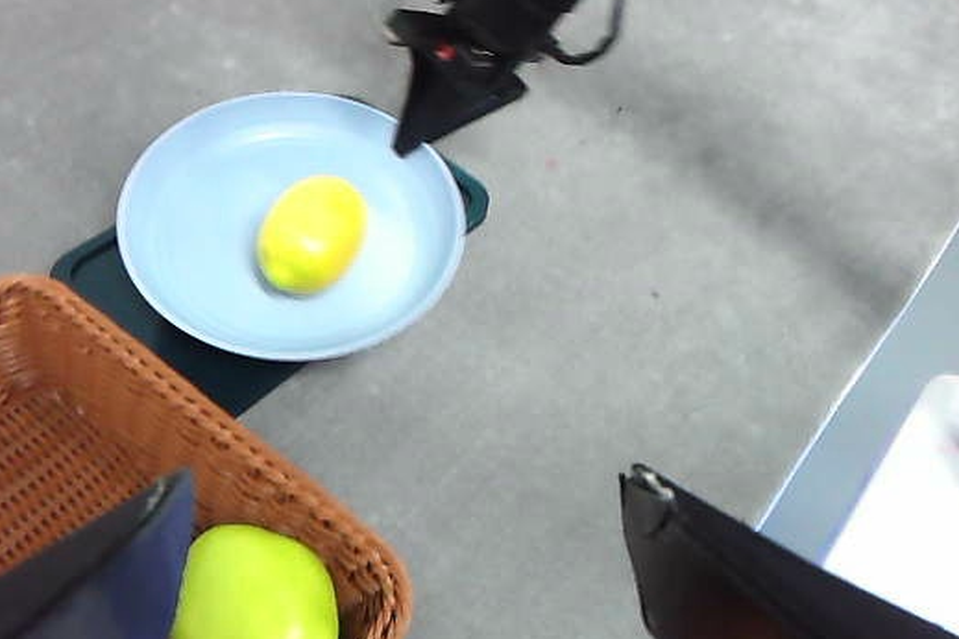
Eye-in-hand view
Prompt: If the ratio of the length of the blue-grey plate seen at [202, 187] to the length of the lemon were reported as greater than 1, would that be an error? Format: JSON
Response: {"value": "no"}

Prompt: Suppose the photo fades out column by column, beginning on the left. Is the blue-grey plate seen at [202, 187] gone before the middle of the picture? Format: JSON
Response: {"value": "yes"}

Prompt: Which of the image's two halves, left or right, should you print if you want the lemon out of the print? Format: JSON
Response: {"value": "right"}

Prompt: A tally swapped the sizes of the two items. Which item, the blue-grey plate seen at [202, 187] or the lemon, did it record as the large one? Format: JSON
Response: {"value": "the lemon"}

